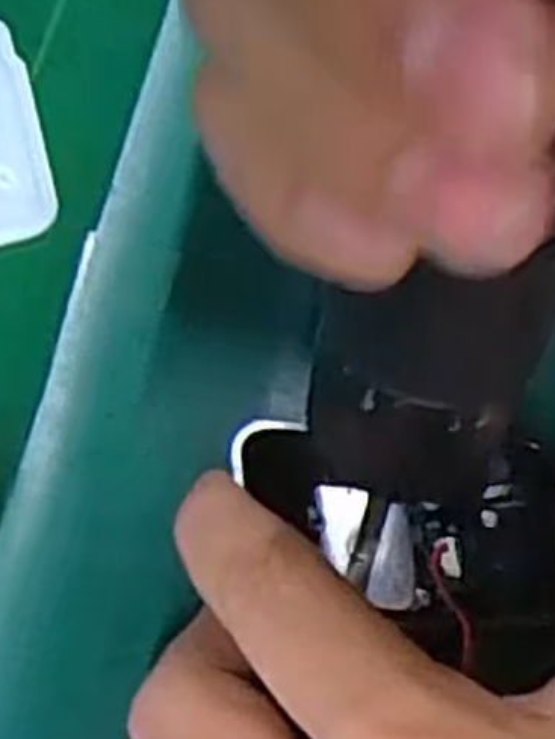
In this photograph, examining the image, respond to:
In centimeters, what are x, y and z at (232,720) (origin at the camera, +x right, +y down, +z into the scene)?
(-0.8, 5.8, 19.6)

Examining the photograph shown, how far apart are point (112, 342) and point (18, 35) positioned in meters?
0.097

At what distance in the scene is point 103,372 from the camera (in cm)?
28.4

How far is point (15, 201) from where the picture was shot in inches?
12.16

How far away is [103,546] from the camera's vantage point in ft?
0.909

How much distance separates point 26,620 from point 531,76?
198 millimetres

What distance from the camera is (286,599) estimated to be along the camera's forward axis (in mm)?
195

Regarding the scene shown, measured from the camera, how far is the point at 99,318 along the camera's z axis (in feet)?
0.938

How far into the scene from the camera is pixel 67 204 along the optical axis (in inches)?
12.09

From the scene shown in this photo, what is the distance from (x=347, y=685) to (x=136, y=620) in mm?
101

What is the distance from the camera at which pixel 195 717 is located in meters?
0.199

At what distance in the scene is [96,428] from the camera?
0.282 m

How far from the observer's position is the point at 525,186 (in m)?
0.114

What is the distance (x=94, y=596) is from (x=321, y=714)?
103 mm

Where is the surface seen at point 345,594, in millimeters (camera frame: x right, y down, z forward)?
(11, 38, 198)

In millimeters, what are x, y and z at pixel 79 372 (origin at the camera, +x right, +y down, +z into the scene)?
(-45, 1, 284)
